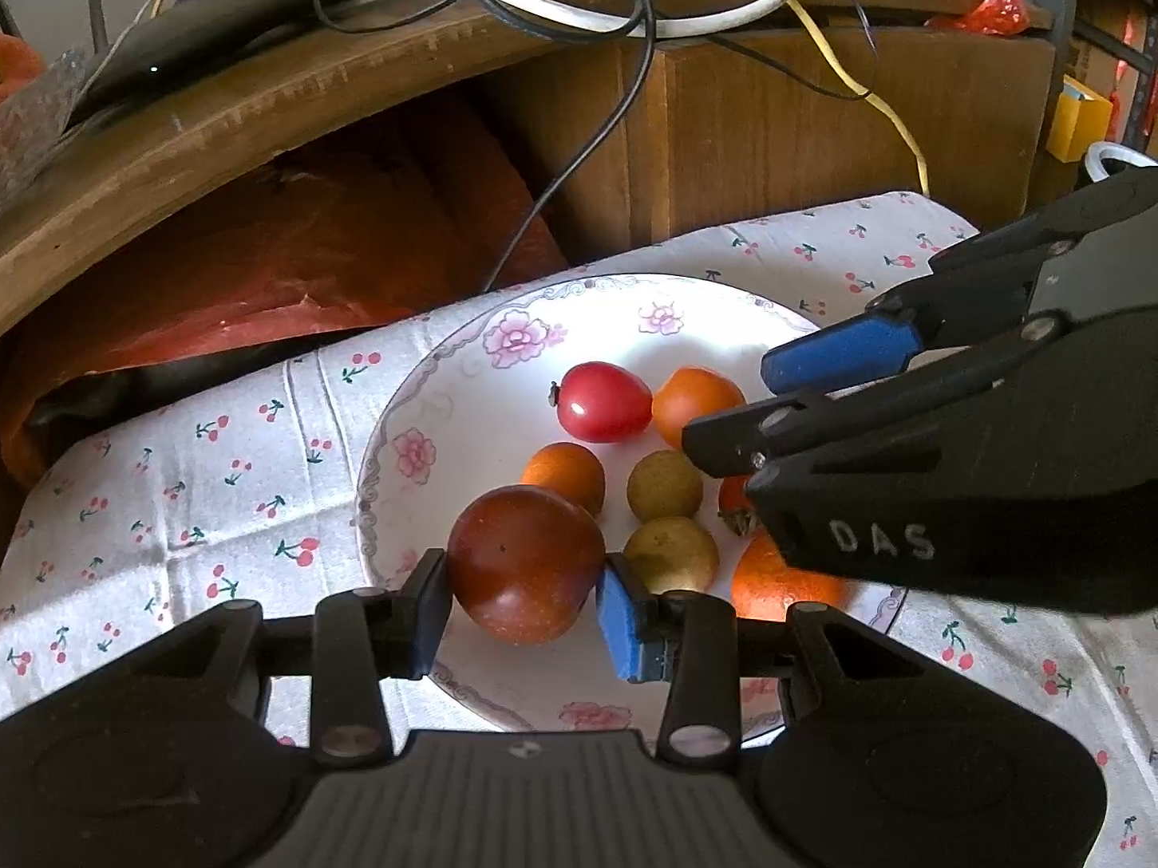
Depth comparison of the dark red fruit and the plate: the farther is the plate.
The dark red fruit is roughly 37 millimeters across.
